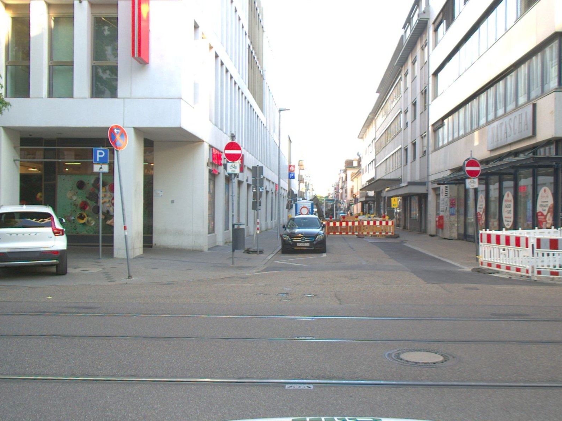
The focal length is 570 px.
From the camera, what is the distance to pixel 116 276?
548 inches

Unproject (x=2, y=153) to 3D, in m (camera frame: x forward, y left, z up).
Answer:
(17.63, 8.46, 1.67)

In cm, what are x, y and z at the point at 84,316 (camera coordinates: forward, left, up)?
(850, 289, -149)

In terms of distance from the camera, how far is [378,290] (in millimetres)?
11388

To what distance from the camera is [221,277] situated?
1408 centimetres

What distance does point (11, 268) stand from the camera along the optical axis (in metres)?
13.7

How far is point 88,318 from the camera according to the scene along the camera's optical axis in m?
8.37

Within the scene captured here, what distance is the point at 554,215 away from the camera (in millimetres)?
17877

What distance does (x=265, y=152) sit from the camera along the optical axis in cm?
4335

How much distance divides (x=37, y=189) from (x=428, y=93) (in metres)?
24.9

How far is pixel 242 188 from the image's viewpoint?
32.2 meters

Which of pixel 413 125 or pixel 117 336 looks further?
pixel 413 125

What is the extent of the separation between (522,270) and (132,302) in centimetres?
944

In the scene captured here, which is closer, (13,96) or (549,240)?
(549,240)

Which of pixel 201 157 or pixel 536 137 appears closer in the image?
pixel 536 137

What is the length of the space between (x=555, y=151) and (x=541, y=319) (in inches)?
434

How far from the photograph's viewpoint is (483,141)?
24.3 meters

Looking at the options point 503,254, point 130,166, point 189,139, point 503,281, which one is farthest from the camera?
point 189,139

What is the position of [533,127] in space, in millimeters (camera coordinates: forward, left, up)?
(18245, -8270, 2591)

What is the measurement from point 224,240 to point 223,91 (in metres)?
6.53

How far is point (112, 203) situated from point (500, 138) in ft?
48.9

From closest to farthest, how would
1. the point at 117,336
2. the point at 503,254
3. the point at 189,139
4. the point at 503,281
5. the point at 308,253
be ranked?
the point at 117,336 → the point at 503,281 → the point at 503,254 → the point at 189,139 → the point at 308,253

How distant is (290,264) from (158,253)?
4582 mm
